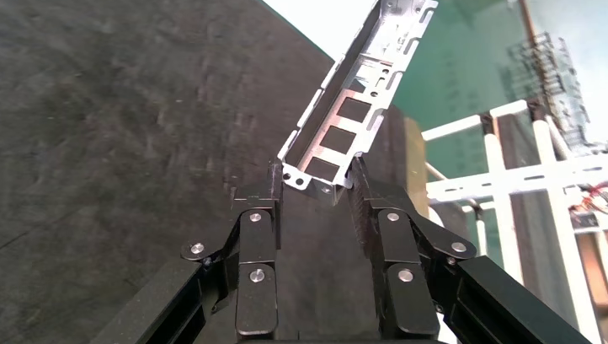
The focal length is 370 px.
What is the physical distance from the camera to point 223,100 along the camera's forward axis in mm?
215

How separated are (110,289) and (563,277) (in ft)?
3.094

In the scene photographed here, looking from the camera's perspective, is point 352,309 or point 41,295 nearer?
point 41,295

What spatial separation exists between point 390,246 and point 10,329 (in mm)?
129

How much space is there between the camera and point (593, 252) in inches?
49.70

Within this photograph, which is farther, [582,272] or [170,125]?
[582,272]

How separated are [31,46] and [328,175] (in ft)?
0.446

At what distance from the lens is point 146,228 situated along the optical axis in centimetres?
16.5

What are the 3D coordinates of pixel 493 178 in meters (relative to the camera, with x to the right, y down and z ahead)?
(0.242, 0.008, 0.471)

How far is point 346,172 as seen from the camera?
166mm

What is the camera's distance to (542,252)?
826 mm

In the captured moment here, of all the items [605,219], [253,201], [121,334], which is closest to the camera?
[121,334]

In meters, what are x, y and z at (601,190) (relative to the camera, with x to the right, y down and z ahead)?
(0.900, 0.057, 1.120)

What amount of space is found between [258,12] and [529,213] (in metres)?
0.843

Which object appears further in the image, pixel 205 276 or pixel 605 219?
pixel 605 219

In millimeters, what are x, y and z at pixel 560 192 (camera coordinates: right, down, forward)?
(561, 45, 810)

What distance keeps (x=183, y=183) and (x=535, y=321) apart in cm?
15.5

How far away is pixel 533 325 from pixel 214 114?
0.175 m

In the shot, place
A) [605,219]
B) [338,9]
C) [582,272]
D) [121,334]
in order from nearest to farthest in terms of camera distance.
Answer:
[121,334] → [338,9] → [582,272] → [605,219]

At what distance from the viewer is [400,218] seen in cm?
11.9

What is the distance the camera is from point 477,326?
0.097 metres

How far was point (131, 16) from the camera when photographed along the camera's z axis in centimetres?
18.2

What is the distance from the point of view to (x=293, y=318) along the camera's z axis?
21.9 cm
